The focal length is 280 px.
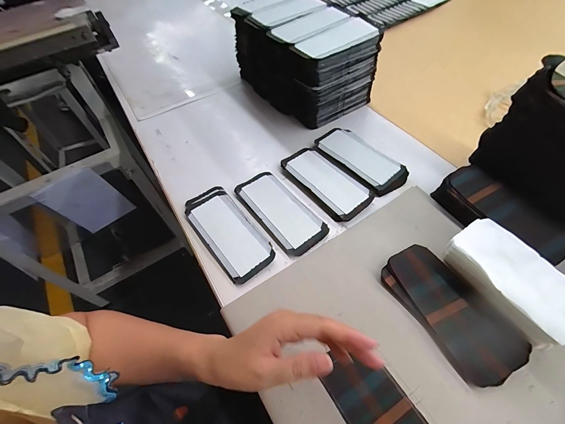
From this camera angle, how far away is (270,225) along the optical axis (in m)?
0.433

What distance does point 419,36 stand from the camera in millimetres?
701

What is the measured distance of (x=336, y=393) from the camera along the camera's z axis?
30.8cm

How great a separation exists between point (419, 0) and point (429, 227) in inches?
33.16

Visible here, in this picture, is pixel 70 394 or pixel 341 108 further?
pixel 341 108

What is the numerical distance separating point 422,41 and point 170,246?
1.024m

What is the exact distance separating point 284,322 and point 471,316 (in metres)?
0.246

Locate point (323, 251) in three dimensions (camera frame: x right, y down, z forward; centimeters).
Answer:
(6.0, 5.8, 40.8)

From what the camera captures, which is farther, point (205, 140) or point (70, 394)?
point (205, 140)

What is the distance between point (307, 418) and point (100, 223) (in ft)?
2.569

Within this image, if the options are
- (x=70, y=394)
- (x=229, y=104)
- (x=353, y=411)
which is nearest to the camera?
(x=70, y=394)

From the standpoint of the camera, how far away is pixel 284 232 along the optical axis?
0.420 metres

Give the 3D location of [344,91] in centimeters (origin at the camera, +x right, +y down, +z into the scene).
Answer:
(12.1, -23.6, 54.3)

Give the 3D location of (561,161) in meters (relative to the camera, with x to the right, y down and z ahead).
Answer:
(0.351, -0.064, 0.348)

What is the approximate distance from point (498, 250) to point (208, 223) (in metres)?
0.395

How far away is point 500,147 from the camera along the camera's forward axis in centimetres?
40.6

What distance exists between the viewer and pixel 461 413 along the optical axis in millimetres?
293

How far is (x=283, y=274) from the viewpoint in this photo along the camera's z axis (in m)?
0.394

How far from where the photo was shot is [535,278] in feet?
1.036

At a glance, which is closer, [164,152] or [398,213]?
[398,213]

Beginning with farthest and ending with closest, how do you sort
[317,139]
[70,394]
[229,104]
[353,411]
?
1. [229,104]
2. [317,139]
3. [353,411]
4. [70,394]

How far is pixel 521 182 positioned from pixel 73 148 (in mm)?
1671

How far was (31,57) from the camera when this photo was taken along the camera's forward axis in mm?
541
